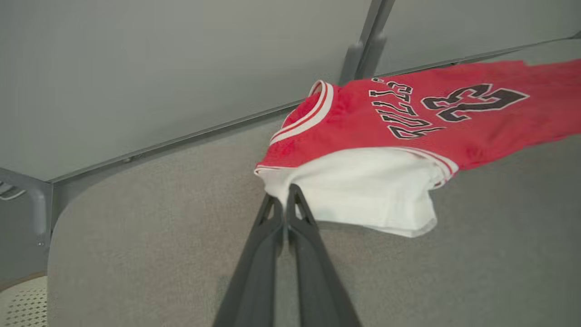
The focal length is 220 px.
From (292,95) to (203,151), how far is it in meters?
0.35

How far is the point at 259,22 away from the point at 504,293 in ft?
1.72

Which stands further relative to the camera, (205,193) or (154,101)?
(154,101)

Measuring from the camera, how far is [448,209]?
0.28 metres

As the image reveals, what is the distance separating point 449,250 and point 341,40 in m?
0.45

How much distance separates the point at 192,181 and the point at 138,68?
26.0 centimetres

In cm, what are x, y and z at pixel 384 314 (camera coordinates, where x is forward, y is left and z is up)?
(23.5, -10.2, -16.6)

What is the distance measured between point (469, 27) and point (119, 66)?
0.84 meters

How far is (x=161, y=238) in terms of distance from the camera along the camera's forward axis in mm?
280

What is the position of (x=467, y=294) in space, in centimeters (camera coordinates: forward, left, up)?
(24.3, -20.2, -15.3)

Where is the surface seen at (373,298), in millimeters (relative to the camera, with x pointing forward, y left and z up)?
(241, -92, -153)

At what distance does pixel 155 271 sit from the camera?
262 millimetres

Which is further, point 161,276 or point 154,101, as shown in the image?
point 154,101

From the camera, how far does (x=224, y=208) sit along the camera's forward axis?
293 mm

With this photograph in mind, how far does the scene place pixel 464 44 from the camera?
651mm

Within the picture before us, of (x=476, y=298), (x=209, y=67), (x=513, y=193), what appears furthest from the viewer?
(x=209, y=67)

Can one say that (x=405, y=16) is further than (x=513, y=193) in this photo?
Yes

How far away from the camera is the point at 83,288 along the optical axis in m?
0.26

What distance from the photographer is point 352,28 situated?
1.560 ft

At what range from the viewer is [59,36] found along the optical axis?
0.31 metres

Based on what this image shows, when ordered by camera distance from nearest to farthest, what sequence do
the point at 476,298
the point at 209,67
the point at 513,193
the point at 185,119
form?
the point at 476,298
the point at 513,193
the point at 209,67
the point at 185,119

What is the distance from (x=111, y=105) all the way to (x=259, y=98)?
0.32m

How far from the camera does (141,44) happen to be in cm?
36.7
